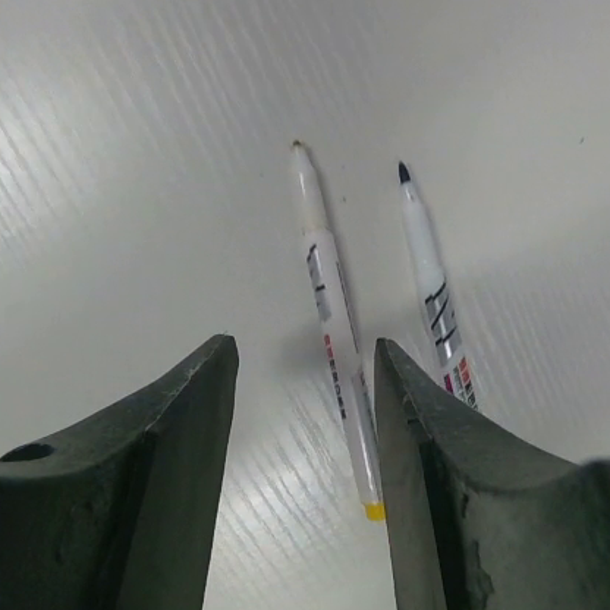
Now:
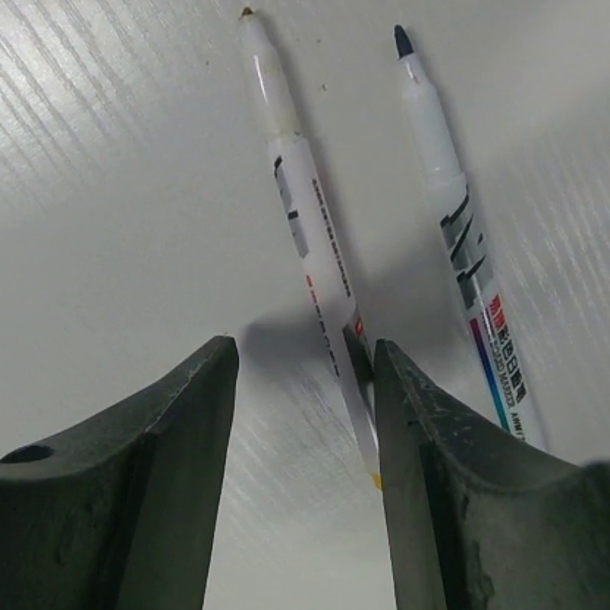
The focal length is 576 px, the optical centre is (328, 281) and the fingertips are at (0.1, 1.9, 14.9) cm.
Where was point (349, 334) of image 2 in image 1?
[356, 383]
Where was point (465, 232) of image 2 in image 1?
[442, 309]
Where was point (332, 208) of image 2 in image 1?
[346, 286]
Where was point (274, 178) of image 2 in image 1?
[306, 260]
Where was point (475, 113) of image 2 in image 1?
[450, 226]
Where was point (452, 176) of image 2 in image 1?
[434, 268]
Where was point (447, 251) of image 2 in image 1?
[429, 322]
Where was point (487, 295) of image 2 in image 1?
[457, 356]
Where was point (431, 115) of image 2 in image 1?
[421, 224]
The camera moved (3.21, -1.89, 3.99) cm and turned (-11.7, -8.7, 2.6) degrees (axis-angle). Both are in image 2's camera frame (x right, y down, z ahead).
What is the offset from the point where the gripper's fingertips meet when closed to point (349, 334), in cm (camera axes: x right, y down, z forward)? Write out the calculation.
Same point in image 1: (356, 383)
Lens distortion: small
Without the rotation = (356, 383) rotated by (11.7, 8.7, -2.6) degrees = (446, 262)
Parallax in x = 446 − 349 = 97 px
Pixels from centre = 446 − 328 = 118 px
Depth = (focal length × move right − pixels from centre × move ahead) / parallax = (576 × 3.21 − 118 × 3.99) / 97 = (1848.96 − 470.82) / 97 = 1378.14 / 97 = 14.2 cm
Right of the camera = (x − centre x) × depth / focal length = (349 − 328) × 14.2 / 576 = 0.5 cm
Down from the camera = (y − centre y) × depth / focal length = (334 − 281) × 14.2 / 576 = 1.3 cm
Offset = (right, down, depth) − fingertips = (0.5, 1.3, 14.2) − (0.1, 1.9, 14.9) = (0.4, -0.6, -0.7) cm
Would the fingertips close on that exact spot? yes
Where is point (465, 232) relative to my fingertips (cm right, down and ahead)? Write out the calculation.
Same point in image 1: (442, 309)
Lens distortion: small
Without the rotation = (442, 309) rotated by (11.7, 8.7, -2.6) degrees = (537, 181)
Parallax in x = 537 − 465 = 72 px
Pixels from centre = 537 − 328 = 209 px
Depth = (focal length × move right − pixels from centre × move ahead) / parallax = (576 × 3.21 − 209 × 3.99) / 72 = (1848.96 − 833.91) / 72 = 1015.05 / 72 = 14.1 cm
Right of the camera = (x − centre x) × depth / focal length = (465 − 328) × 14.1 / 576 = 3.4 cm
Down from the camera = (y − centre y) × depth / focal length = (232 − 281) × 14.1 / 576 = -1.2 cm
Offset = (right, down, depth) − fingertips = (3.4, -1.2, 14.1) − (0.1, 1.9, 14.9) = (3.3, -3.1, -0.8) cm
Would the fingertips close on that exact spot? no
